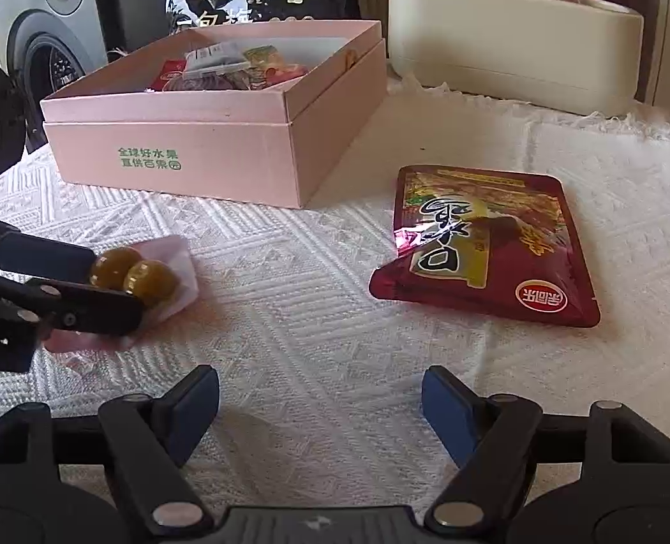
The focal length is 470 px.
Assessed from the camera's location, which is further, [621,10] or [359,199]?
[621,10]

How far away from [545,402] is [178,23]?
0.54 m

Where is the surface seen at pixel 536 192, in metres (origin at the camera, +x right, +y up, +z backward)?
(0.110, 0.042, -0.238)

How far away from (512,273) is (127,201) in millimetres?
226

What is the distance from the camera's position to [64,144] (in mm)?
282

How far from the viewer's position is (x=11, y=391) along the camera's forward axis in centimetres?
16.1

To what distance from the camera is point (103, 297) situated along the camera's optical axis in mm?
164

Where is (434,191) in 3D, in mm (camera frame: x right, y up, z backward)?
(51, 41, -234)

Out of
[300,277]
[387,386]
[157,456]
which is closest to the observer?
[157,456]

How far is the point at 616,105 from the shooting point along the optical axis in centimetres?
34.2

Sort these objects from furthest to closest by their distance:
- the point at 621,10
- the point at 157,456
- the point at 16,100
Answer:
the point at 16,100
the point at 621,10
the point at 157,456

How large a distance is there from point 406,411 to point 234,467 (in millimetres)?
60

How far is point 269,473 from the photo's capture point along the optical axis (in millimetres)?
139

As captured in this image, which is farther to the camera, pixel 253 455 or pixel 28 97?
pixel 28 97

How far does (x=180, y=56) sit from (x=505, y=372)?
0.39m

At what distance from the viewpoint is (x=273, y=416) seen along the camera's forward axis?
157 millimetres

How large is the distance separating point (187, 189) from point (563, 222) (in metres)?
0.21

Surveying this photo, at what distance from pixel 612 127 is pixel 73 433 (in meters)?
0.40

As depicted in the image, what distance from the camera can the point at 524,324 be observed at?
0.597 ft

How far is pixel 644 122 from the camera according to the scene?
337mm

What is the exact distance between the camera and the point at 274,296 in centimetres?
20.4

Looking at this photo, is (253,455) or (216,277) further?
(216,277)

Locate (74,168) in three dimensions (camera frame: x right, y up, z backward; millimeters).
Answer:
(-183, 73, -293)
